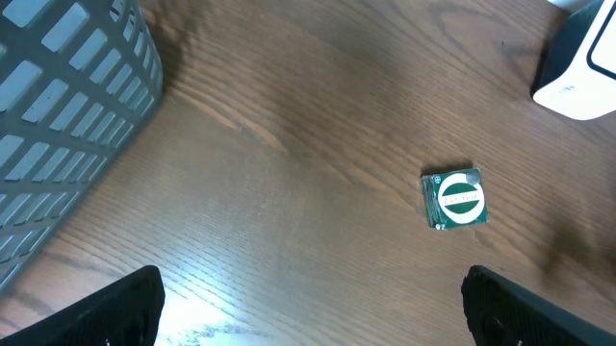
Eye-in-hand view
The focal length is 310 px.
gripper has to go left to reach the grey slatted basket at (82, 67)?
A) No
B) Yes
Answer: B
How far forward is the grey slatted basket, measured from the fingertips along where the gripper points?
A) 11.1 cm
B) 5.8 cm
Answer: A
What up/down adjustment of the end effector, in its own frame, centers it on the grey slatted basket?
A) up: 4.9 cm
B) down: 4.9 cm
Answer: A
